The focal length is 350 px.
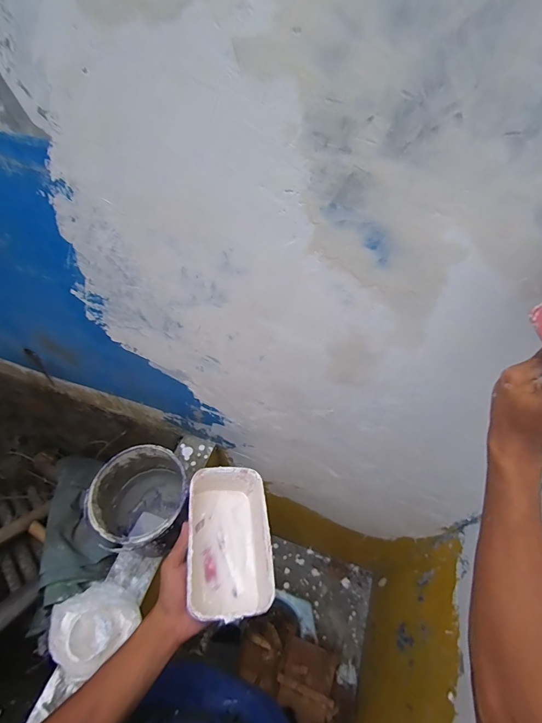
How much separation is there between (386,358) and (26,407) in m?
1.45

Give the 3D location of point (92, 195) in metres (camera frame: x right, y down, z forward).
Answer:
(-0.230, -0.214, 0.447)

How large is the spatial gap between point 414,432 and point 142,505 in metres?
0.63

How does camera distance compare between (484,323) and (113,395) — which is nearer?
(484,323)

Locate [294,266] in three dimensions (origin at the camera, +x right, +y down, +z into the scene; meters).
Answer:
(0.029, -0.115, 0.421)

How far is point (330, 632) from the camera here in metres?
1.31

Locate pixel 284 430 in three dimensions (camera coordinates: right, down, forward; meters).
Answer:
(0.029, 0.151, 0.755)

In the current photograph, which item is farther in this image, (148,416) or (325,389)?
(148,416)

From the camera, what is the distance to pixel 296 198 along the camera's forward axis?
1.181 feet

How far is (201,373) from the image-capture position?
69.3 centimetres

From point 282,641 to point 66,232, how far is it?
1511mm

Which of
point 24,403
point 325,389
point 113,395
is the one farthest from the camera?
point 24,403

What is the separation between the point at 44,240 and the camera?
57.3 centimetres

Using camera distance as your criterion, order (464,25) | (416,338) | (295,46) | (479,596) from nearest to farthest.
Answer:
(464,25)
(295,46)
(479,596)
(416,338)

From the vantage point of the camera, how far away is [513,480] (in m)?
0.32

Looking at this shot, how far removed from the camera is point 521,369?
1.036ft

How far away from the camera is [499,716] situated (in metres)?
0.27

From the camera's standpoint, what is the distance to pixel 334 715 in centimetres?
115.7

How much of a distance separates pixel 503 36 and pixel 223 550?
24.40 inches

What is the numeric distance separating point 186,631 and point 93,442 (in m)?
1.01

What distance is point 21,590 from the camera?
952 mm

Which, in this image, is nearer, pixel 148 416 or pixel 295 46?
pixel 295 46

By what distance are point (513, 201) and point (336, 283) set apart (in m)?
0.18
